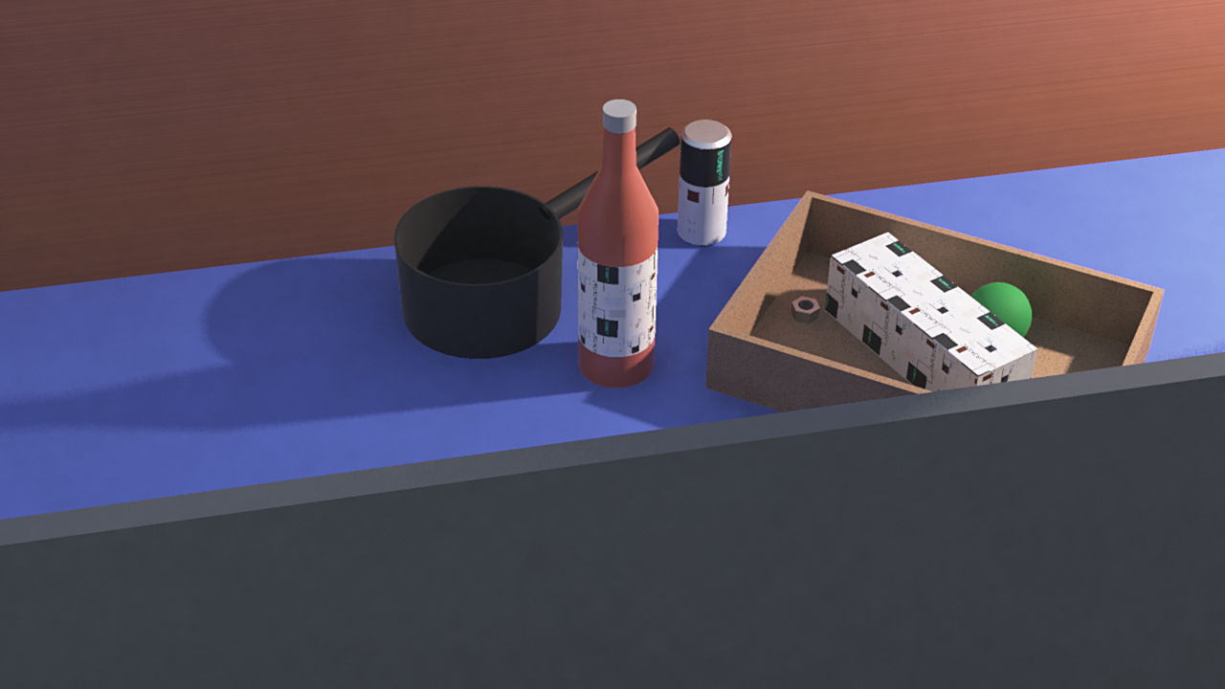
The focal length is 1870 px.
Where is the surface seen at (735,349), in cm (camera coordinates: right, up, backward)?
(11.8, -0.5, -180.0)

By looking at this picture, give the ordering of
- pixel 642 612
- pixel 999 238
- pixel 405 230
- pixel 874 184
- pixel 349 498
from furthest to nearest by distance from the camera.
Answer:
pixel 874 184 > pixel 999 238 > pixel 405 230 > pixel 642 612 > pixel 349 498

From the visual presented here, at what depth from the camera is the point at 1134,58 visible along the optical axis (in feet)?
7.410

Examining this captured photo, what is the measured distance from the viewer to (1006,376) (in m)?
1.778

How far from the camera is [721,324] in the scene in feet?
5.921

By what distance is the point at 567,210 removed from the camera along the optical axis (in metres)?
1.927

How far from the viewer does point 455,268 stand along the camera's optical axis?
198.7cm

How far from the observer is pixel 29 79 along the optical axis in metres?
1.969

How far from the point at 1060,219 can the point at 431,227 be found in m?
0.698

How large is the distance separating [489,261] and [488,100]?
21.5 cm

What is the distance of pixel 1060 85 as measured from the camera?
2.261 metres

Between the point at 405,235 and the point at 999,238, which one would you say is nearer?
the point at 405,235

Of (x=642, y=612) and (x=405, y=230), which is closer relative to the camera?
(x=642, y=612)

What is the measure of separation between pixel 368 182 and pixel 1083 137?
88.6 centimetres

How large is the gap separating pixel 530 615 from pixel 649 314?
73.0 cm

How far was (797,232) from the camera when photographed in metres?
1.960

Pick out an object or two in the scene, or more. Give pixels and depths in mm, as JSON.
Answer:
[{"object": "box", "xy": [922, 320], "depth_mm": 1812}, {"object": "nut", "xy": [805, 309], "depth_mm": 1938}]

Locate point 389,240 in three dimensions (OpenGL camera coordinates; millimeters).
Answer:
(-263, 122, -2197)
